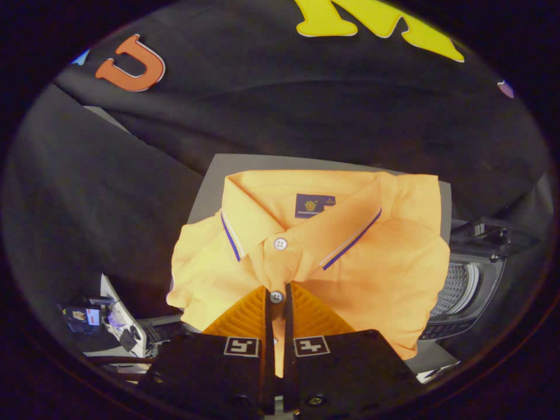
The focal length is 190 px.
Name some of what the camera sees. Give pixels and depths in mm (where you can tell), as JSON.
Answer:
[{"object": "grey board", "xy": [206, 192], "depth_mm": 298}, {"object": "washing machine", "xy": [465, 291]}, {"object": "folded orange polo shirt", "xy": [333, 256], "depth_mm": 134}]

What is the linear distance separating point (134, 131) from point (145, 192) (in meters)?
0.370

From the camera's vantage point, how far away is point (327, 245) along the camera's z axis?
135 mm

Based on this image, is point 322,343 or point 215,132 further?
point 215,132

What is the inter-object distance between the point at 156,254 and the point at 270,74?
96.5 centimetres

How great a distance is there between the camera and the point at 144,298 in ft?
2.215

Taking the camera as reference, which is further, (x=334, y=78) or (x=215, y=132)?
(x=215, y=132)

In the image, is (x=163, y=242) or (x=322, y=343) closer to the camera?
(x=322, y=343)

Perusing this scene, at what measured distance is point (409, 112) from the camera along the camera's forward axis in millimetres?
394

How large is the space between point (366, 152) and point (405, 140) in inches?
7.87

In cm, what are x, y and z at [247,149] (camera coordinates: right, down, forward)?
(-15.5, -32.6, 83.4)

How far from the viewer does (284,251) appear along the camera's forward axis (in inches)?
5.35

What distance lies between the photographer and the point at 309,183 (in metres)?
0.176

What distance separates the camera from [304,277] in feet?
0.438

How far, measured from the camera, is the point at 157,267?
76.1cm

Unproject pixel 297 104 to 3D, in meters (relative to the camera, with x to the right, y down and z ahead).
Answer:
(0.052, -0.374, 0.489)

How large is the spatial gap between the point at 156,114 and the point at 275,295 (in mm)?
825

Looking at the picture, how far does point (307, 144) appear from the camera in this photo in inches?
29.05
